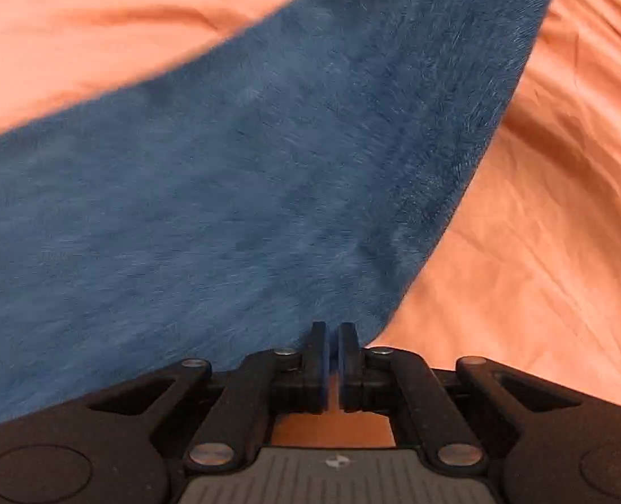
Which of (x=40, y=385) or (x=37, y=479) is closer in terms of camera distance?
(x=37, y=479)

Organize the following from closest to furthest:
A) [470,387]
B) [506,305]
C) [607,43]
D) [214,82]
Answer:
[470,387], [506,305], [214,82], [607,43]

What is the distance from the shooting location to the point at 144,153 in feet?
0.745

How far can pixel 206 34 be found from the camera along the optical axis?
0.976 feet

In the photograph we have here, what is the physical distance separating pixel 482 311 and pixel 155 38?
0.300 metres

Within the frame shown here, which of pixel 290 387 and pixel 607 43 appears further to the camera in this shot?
pixel 607 43

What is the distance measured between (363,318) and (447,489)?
13.6cm

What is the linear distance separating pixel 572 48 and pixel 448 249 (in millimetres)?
364

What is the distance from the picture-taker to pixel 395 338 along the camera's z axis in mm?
187

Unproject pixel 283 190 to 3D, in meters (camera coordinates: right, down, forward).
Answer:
(-0.014, -0.032, 0.219)

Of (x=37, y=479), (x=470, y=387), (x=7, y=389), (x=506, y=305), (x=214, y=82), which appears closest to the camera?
(x=37, y=479)

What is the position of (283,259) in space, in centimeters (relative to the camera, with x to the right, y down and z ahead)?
(-1.3, 0.4, 19.9)

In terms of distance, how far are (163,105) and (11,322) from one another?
160mm

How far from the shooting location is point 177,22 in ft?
0.992

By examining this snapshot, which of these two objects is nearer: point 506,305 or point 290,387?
point 290,387

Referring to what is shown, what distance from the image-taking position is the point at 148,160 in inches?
8.85

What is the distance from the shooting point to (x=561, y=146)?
0.910 feet

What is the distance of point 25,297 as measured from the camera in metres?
0.172

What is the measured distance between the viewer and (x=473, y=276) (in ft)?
0.682

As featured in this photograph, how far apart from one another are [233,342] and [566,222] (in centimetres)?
21.7

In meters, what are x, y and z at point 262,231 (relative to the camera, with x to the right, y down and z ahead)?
(-0.024, -0.010, 0.208)

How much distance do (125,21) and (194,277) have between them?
252 millimetres

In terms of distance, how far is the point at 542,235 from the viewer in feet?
0.755
